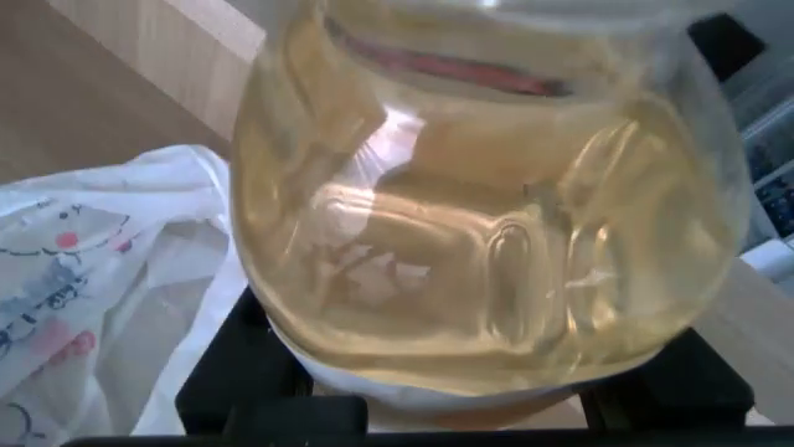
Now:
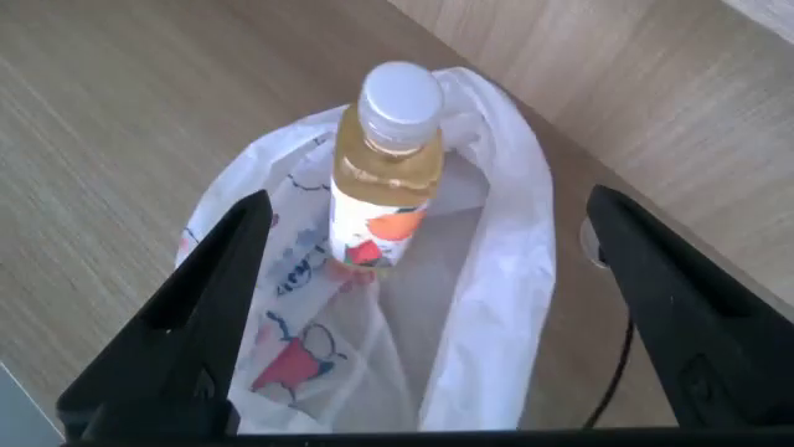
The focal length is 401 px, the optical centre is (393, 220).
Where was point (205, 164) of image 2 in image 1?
out of view
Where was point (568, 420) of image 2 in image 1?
out of view
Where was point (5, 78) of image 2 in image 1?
out of view
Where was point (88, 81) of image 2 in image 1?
out of view
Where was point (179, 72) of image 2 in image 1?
out of view
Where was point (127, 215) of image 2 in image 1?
out of view
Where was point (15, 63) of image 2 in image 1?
out of view
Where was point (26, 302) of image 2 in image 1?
out of view
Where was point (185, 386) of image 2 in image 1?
on the gripper
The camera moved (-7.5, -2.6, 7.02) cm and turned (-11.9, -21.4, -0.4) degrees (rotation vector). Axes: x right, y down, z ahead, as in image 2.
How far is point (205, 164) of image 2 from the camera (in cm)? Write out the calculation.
Same point in image 1: out of view, so can't triangulate
Estimated depth ≈ 33.3 cm
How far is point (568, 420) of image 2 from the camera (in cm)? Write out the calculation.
Same point in image 1: out of view, so can't triangulate
Estimated depth ≈ 30.9 cm
